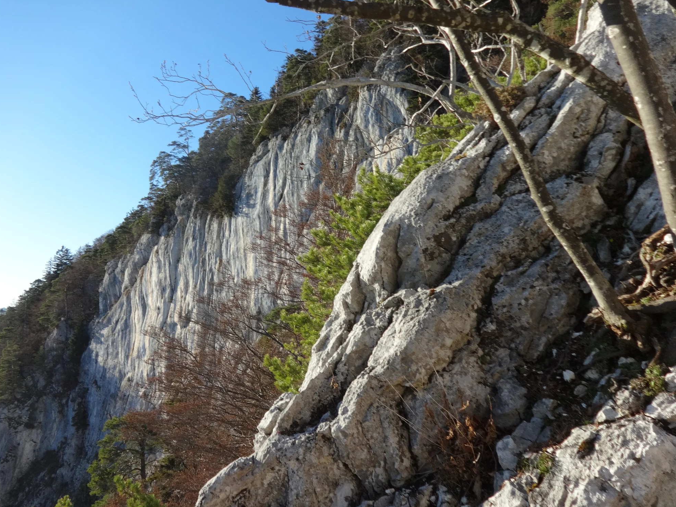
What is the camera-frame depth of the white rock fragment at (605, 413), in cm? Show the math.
Opposite edges: (593, 420), (616, 407)
Actual size parallel to the image plane ≈ 17.7 cm
Apparent size = √((616 − 593)² + (420 − 407)²) = 26 px
Focal length ≈ 430 px
Distance = focal length × actual size / apparent size = 430 × 17.7 / 26 = 292.7 cm
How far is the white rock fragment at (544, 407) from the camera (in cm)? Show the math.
Opposite edges: (532, 407), (556, 407)
Actual size parallel to the image plane ≈ 18.4 cm
Apparent size = 556 − 532 = 24 px
Distance = focal length × actual size / apparent size = 430 × 18.4 / 24 = 329.7 cm
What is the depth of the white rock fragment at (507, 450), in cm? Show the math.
Opposite edges: (505, 436), (514, 470)
Actual size parallel to the image plane ≈ 26.8 cm
Apparent size = √((514 − 505)² + (470 − 436)²) = 35 px
Distance = focal length × actual size / apparent size = 430 × 26.8 / 35 = 329.3 cm
